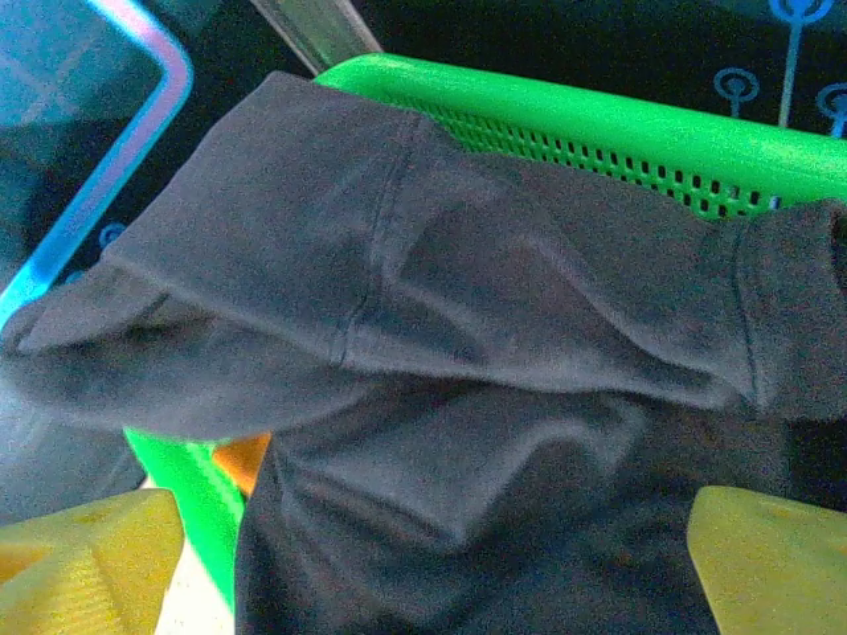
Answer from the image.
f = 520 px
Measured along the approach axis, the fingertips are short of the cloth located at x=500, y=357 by 6.1 cm.
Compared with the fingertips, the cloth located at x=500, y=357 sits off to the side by 2.0 cm to the right.
